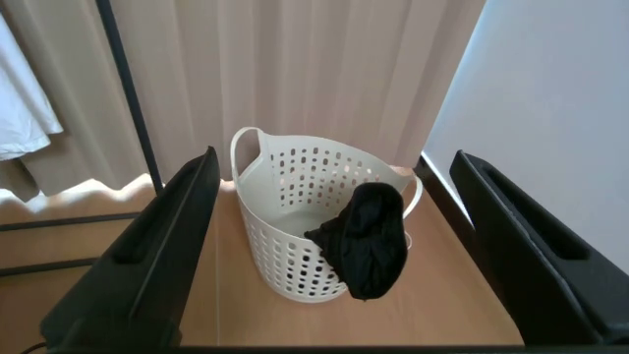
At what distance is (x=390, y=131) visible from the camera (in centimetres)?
124.0

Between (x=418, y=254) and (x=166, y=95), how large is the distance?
37.28 inches

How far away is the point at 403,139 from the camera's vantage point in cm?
127.7

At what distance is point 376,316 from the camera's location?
2.964ft

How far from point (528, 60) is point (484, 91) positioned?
0.531ft

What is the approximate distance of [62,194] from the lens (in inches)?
42.66

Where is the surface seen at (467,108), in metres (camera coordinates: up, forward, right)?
(0.232, 1.062, 0.513)

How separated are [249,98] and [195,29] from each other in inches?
9.84

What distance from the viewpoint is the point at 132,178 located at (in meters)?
1.144

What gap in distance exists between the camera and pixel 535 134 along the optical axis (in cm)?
83.3

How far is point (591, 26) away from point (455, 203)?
2.086ft

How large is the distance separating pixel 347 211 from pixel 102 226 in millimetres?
820

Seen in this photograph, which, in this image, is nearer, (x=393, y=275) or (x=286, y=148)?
(x=393, y=275)

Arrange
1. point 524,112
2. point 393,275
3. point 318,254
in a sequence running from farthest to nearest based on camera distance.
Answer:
point 524,112 → point 318,254 → point 393,275

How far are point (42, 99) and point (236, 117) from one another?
502mm

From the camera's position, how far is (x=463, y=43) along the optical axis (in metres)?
1.009

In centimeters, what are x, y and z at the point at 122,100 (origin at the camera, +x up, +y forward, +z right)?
(23.7, 97.4, -58.1)

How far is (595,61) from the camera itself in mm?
687

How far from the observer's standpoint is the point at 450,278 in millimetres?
1018

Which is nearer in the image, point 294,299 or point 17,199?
point 294,299

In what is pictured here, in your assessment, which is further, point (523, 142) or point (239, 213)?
point (239, 213)

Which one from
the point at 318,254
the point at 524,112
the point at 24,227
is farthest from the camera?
the point at 24,227

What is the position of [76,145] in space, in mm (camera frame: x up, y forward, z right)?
(102, 973, -723)
